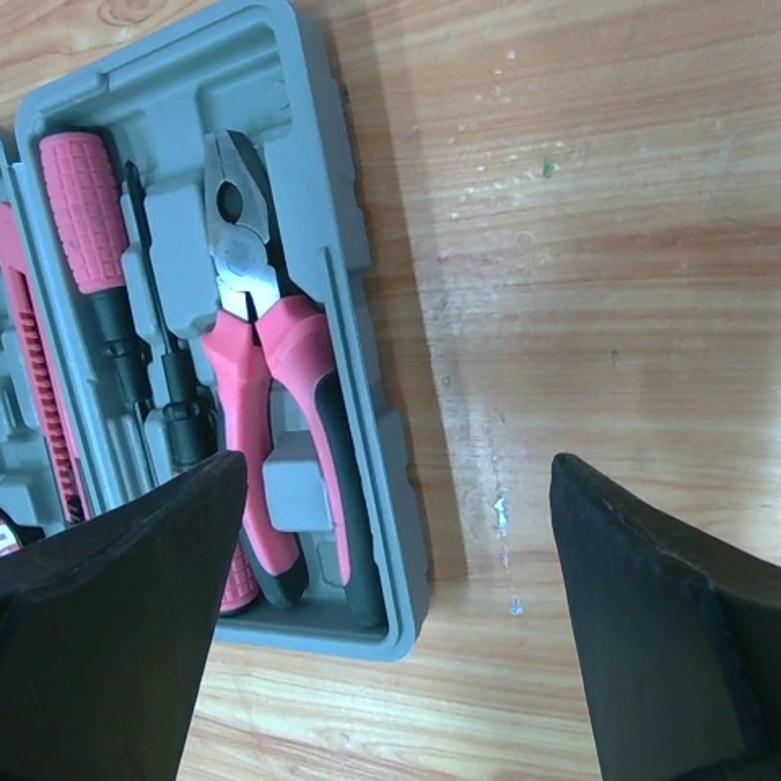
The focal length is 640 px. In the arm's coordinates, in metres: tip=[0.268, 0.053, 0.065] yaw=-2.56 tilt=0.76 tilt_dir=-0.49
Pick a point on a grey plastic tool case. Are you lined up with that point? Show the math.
Grey plastic tool case: at (241, 65)
Going straight down, the gripper lands at: (474, 415)
Gap right in the image ≈ -0.071 m
Gap up in the image ≈ 0.104 m
Image right, in the arm's axes = (cos(yaw), sin(yaw)) = (cos(-2.56), sin(-2.56)) = (-0.836, -0.549)
Image up, in the arm's axes = (-sin(yaw), cos(yaw)) = (0.549, -0.836)
Move = gap right × image right + gap up × image up = -0.071 × (-0.836, -0.549) + 0.104 × (0.549, -0.836) = (0.116, -0.048) m
Goal = tip + move = (0.268, 0.053) + (0.116, -0.048) = (0.384, 0.005) m
Length of the move = √(0.116² + (-0.048)²) = 0.126 m
Lined up (within 0.02 m)? 0.126 ≥ 0.02, so no
